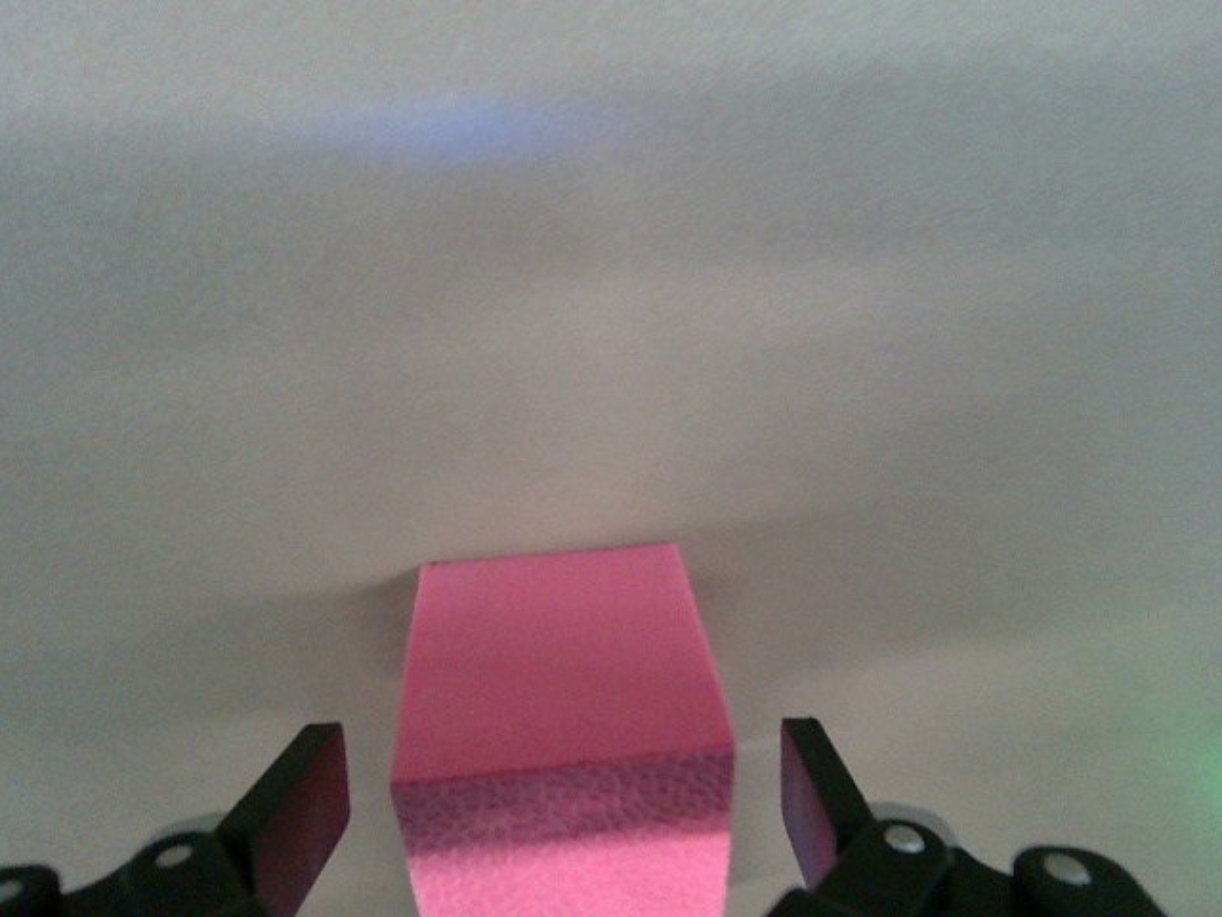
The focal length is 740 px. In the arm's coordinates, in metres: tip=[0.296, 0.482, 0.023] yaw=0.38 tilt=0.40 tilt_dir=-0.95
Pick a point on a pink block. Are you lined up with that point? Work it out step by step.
Pink block: pixel (562, 778)
Spot straight below the gripper: (567, 730)
Offset right in the image: about -0.001 m
Offset up in the image: about 0.023 m, ignoring height (the point only appears below the landing spot because of the viewpoint)
Image right, in the arm's axes = (cos(yaw), sin(yaw)) = (cos(0.38), sin(0.38)) = (0.929, 0.371)
Image up, in the arm's axes = (-sin(yaw), cos(yaw)) = (-0.371, 0.929)
Move = offset right * image right + offset up * image up = -0.001 * (0.929, 0.371) + 0.023 * (-0.371, 0.929) = (-0.009, 0.021) m
New position = tip + move = (0.296, 0.482) + (-0.009, 0.021) = (0.287, 0.503) m
Distance to move = sqrt((-0.009)^2 + 0.021^2) = 0.023 m
Lined up (within 0.02 m)? 0.023 >= 0.02, so no
